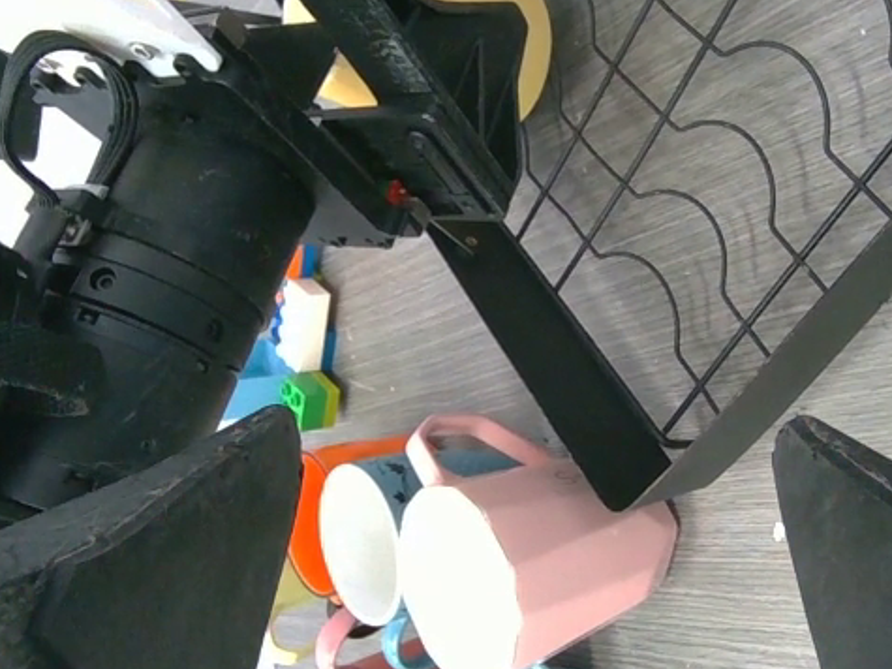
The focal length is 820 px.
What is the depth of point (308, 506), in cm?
50.1
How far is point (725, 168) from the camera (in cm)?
34.5
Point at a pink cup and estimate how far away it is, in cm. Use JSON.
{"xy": [530, 564], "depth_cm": 31.2}
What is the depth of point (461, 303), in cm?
50.1
